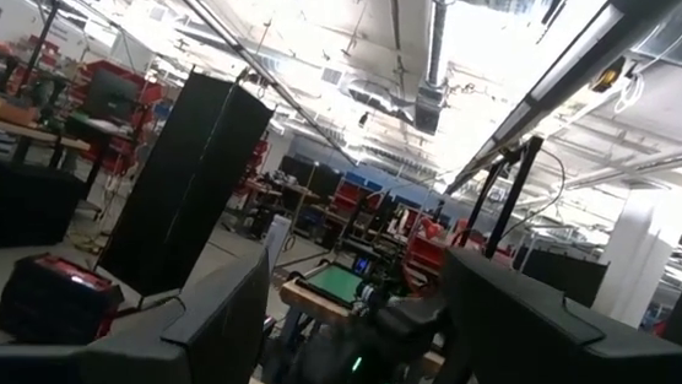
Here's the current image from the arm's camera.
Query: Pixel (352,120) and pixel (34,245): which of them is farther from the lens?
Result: pixel (352,120)
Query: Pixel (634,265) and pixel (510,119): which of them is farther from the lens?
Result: pixel (634,265)
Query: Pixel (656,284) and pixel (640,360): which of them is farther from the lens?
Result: pixel (656,284)
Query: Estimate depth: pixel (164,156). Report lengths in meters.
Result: 3.08
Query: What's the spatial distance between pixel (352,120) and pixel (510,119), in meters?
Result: 2.82
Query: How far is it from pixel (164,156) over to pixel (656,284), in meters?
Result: 4.96
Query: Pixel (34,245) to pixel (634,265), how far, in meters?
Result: 5.74
